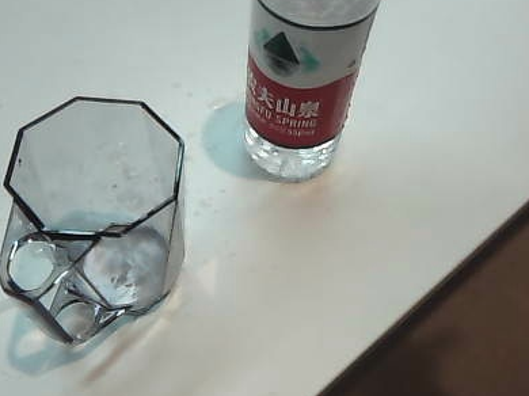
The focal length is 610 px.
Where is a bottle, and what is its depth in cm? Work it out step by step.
Position in the image: (307, 61)
Edges: (248, 51), (361, 60)
Size in pixels = sqrt((361 - 248)^2 + (60 - 51)^2) = 113 px
Real size: about 6.2 cm
Distance from the camera = focal length * real size / size in pixels = 610 * 6.2 / 113 = 33.5 cm
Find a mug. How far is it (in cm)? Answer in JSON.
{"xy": [94, 220], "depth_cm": 38.0}
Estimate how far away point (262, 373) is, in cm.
34.5
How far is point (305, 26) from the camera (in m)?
0.30
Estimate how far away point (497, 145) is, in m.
0.43
